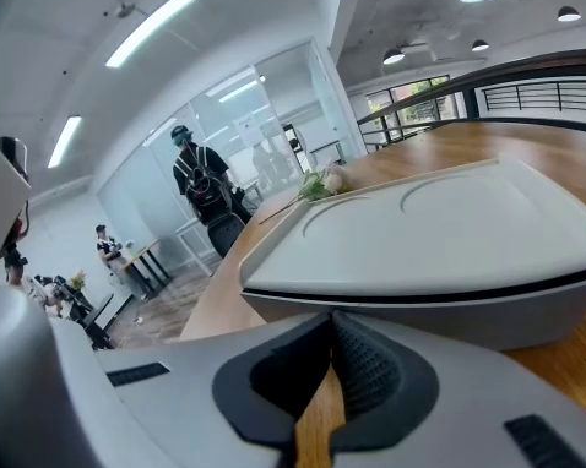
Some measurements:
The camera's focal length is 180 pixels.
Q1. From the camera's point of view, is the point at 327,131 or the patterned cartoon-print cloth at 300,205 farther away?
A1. patterned cartoon-print cloth not found

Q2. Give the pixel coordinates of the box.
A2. 426,241

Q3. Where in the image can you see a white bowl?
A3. not in the image

